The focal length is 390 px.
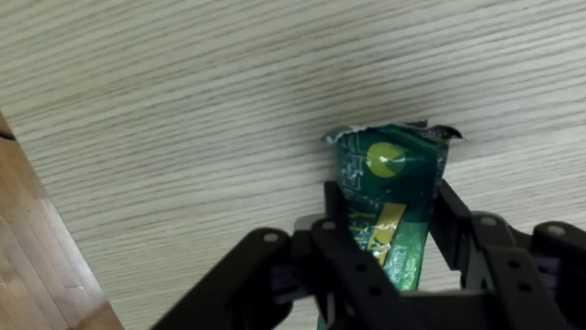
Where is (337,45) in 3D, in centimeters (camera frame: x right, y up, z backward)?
(1.9, 5.1, -16.7)

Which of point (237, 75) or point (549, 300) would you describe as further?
point (237, 75)

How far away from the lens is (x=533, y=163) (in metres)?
0.18

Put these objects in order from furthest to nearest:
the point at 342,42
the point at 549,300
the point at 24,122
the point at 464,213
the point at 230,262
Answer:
the point at 24,122 > the point at 342,42 > the point at 464,213 > the point at 230,262 > the point at 549,300

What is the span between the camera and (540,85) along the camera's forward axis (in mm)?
164

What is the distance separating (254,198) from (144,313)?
0.10 metres

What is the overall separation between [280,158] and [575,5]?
0.14 meters

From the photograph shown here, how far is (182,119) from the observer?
0.19 metres

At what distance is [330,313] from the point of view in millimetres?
109

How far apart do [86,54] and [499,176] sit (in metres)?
0.20

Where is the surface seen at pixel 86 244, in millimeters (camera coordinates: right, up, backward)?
(-112, -43, -219)

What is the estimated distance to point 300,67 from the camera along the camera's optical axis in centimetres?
17.3

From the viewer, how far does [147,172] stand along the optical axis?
199mm

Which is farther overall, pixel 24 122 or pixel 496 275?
pixel 24 122

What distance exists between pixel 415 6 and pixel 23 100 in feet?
0.60

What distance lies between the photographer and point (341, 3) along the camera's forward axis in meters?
0.16

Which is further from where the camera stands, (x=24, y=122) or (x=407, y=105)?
(x=24, y=122)

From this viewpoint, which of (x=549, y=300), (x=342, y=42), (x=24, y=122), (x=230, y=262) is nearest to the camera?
(x=549, y=300)

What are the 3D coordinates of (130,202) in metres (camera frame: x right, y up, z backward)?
(-0.084, -0.019, -0.207)

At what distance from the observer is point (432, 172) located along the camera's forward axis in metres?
0.14

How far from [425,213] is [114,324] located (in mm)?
1261

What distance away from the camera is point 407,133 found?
0.458 feet

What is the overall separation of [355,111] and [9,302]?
137.0 cm
